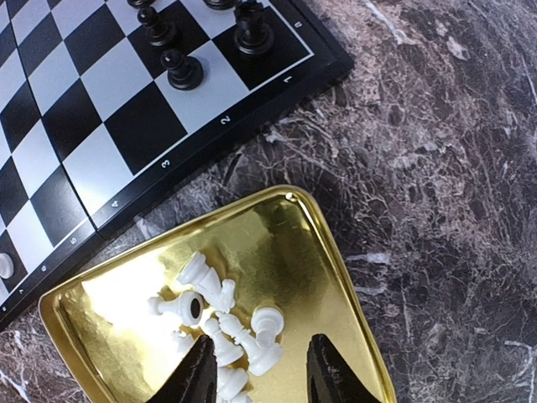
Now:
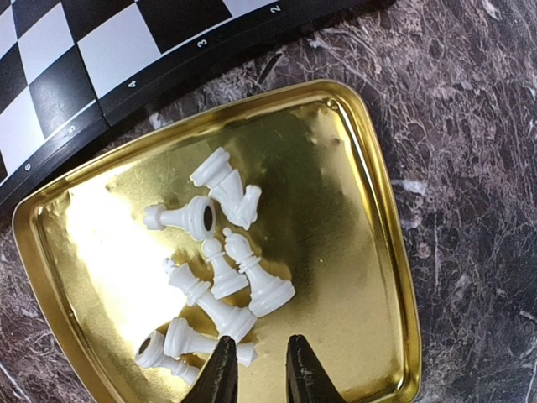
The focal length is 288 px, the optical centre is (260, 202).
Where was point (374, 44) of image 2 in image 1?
[330, 127]
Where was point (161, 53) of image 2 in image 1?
[133, 174]
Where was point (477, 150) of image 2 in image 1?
[444, 210]
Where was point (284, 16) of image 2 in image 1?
[234, 127]
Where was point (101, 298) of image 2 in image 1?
[121, 364]
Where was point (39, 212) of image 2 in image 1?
[60, 298]
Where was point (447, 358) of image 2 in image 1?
[430, 391]
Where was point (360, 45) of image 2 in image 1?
[315, 131]
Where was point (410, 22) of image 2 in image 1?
[367, 91]
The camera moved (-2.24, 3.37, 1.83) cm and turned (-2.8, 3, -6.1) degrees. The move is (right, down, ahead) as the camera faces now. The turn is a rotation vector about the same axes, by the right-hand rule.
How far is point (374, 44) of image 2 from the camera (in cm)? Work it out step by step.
Same point in image 1: (330, 127)
Lens distortion: too large to triangulate
Estimated depth: about 11.1 cm
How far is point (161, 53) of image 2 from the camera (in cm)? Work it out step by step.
Same point in image 1: (133, 174)
Lens distortion: too large to triangulate
Estimated depth: about 9.8 cm
